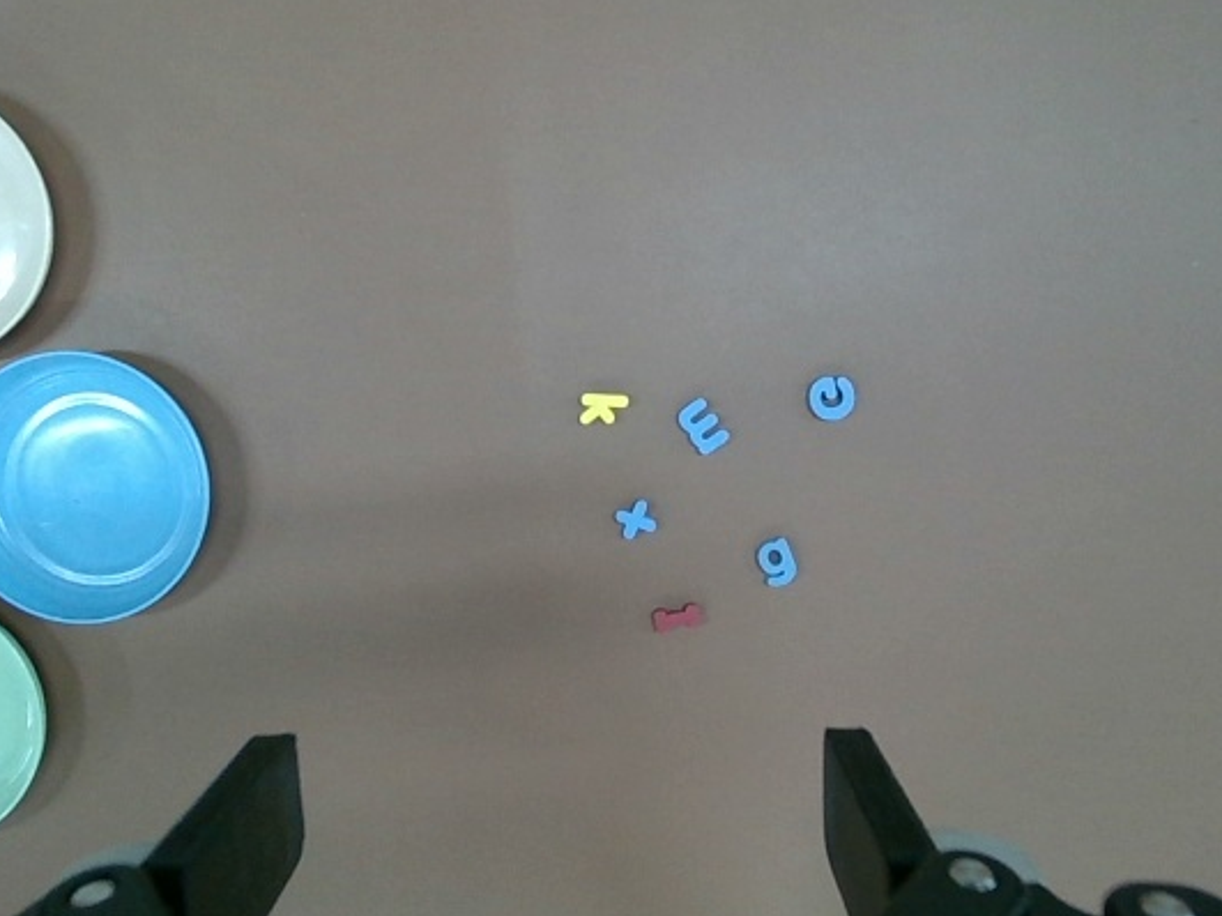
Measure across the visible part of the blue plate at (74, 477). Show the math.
Real size ≈ 19.6 cm
Opposite edges: (74, 353), (74, 622)
Size in pixels = 622 - 353 = 269 px
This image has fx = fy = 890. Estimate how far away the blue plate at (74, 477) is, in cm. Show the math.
Depth = focal length × real size / size in pixels = 890 × 19.6 / 269 = 64.8 cm
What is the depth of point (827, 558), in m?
0.644
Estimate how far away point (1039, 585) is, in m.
0.639
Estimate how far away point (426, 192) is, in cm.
63.0
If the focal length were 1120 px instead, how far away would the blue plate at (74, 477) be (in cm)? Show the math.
Depth = focal length × real size / size in pixels = 1120 × 19.6 / 269 = 81.6 cm
